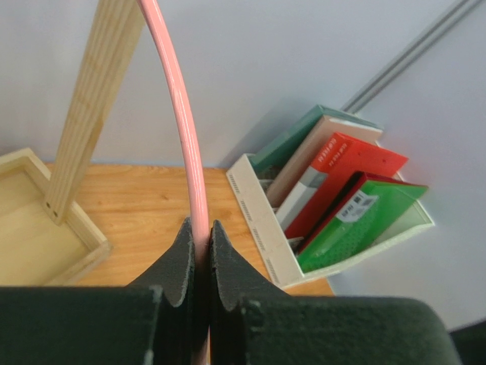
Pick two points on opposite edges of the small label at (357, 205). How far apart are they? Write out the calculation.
True size ≈ 6.8 cm
Endpoints: (343, 221), (367, 195)
Size in the image = √((367 − 343)² + (221 − 195)²) = 35 px
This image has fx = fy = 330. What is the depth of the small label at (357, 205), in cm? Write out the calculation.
Depth = focal length × true size ÷ size in the image = 330 × 6.8 ÷ 35 = 64.1 cm
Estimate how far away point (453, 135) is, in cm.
68.8
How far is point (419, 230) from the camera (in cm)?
72.3
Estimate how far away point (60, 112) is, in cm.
56.1
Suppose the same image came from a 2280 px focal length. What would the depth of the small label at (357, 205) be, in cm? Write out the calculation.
Depth = focal length × true size ÷ size in the image = 2280 × 6.8 ÷ 35 = 443.0 cm
